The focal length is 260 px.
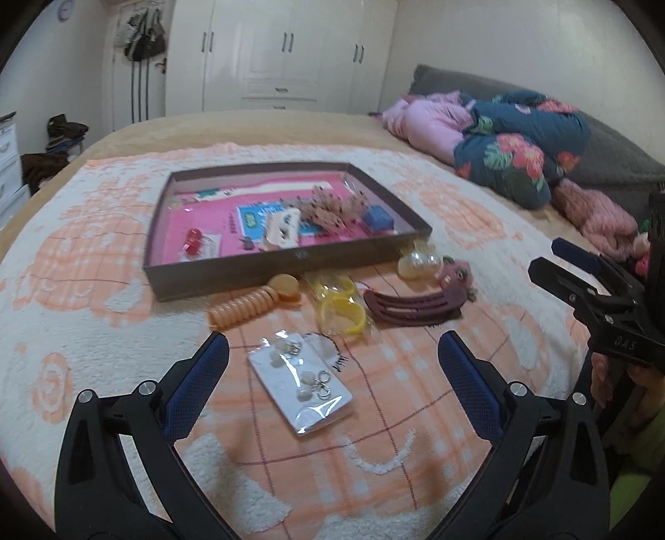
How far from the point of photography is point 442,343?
103 mm

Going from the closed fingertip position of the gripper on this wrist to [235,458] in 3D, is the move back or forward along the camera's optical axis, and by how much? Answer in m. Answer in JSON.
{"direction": "back", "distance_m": 0.026}

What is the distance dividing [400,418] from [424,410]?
0.019 metres

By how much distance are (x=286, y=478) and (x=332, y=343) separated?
0.339ft

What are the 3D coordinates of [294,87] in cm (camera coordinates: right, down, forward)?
(-39.0, -182.9, 216.6)

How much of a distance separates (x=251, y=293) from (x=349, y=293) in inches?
3.10

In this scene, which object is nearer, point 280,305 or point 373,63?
point 280,305

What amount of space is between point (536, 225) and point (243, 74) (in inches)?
103.89

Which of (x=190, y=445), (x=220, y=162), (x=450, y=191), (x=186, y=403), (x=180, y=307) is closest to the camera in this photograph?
(x=186, y=403)

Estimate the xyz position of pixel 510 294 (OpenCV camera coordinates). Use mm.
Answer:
(218, 37, 257)

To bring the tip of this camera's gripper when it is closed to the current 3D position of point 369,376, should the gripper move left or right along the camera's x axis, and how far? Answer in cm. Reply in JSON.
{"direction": "right", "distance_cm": 2.6}

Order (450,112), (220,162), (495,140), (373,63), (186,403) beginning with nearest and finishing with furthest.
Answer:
1. (186,403)
2. (220,162)
3. (495,140)
4. (450,112)
5. (373,63)

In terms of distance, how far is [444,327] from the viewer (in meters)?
0.211

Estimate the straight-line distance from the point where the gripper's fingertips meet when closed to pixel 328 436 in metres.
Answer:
0.066

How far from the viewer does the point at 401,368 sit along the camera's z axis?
0.171 meters

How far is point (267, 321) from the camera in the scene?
191mm

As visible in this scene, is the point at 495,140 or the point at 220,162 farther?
the point at 495,140

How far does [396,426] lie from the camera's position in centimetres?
13.4

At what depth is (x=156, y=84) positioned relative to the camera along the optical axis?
1821 millimetres

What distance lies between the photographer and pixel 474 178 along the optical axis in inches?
26.27

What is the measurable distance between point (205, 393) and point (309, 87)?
9.437ft

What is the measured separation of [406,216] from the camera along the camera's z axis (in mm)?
323

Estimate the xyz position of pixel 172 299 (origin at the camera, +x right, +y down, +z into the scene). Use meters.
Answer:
(-0.138, 0.030, 0.189)

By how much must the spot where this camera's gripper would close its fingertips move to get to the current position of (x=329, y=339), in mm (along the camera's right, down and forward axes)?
(-2, 21, 55)

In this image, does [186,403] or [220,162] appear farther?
[220,162]

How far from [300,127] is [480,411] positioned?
1.039m

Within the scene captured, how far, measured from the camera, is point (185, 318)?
17.8cm
